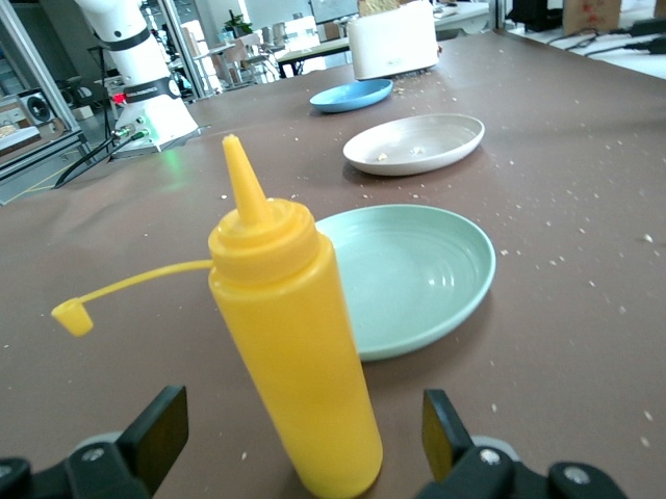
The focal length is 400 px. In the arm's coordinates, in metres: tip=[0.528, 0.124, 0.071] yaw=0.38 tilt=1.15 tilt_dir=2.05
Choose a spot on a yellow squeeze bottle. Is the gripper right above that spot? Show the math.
Yellow squeeze bottle: pixel (274, 281)
Going straight down, the gripper lands at: (309, 397)
Offset right in the image ≈ 0.006 m, ignoring height (the point only appears left of the landing spot because of the viewpoint)
Offset up in the image ≈ -0.004 m
Image right, in the arm's axes = (cos(yaw), sin(yaw)) = (cos(0.38), sin(0.38)) = (0.929, 0.371)
Image up, in the arm's axes = (-sin(yaw), cos(yaw)) = (-0.371, 0.929)
Move = offset right × image right + offset up × image up = 0.006 × (0.929, 0.371) + (-0.004) × (-0.371, 0.929) = (0.007, -0.001) m
Target = tip + move = (0.528, 0.124) + (0.007, -0.001) = (0.535, 0.123) m
Distance to move = √(0.007² + (-0.001)²) = 0.007 m
Lined up (within 0.02 m)? 0.007 < 0.02, so yes
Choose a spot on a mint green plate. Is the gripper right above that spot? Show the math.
Mint green plate: pixel (417, 264)
Going straight down, the gripper lands at: (309, 397)
Offset right in the image ≈ 0.070 m
Offset up in the image ≈ 0.182 m
Image right, in the arm's axes = (cos(yaw), sin(yaw)) = (cos(0.38), sin(0.38)) = (0.929, 0.371)
Image up, in the arm's axes = (-sin(yaw), cos(yaw)) = (-0.371, 0.929)
Move = offset right × image right + offset up × image up = 0.070 × (0.929, 0.371) + 0.182 × (-0.371, 0.929) = (-0.002, 0.195) m
Target = tip + move = (0.528, 0.124) + (-0.002, 0.195) = (0.526, 0.319) m
Distance to move = √((-0.002)² + 0.195²) = 0.195 m
Lined up (within 0.02 m)? 0.195 ≥ 0.02, so no
